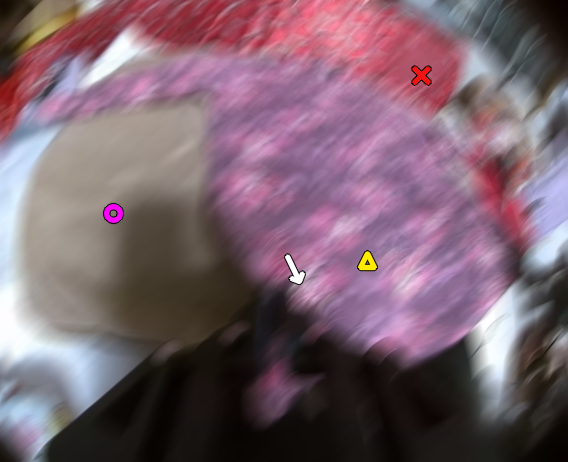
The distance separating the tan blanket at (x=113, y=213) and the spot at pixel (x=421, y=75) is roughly 85.2 cm.
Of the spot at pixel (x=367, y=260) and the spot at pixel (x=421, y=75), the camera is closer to the spot at pixel (x=367, y=260).
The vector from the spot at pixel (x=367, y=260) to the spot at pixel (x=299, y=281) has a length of 8.1 cm.
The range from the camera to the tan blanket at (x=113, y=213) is 18.6 cm.
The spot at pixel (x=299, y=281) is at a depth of 19.5 cm.
